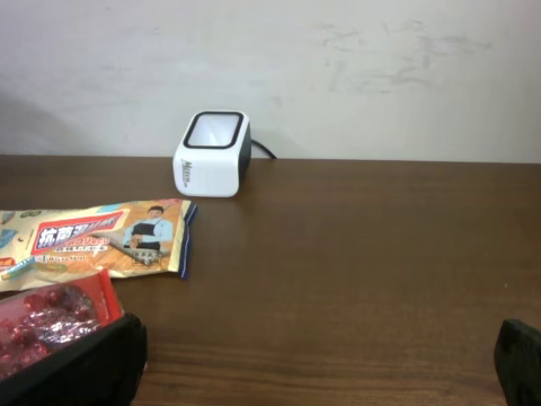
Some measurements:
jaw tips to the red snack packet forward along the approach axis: 12.1 centimetres
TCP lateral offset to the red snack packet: 21.1 centimetres to the left
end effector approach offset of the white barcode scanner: 39.1 centimetres
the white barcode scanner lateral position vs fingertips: 14.6 centimetres to the left
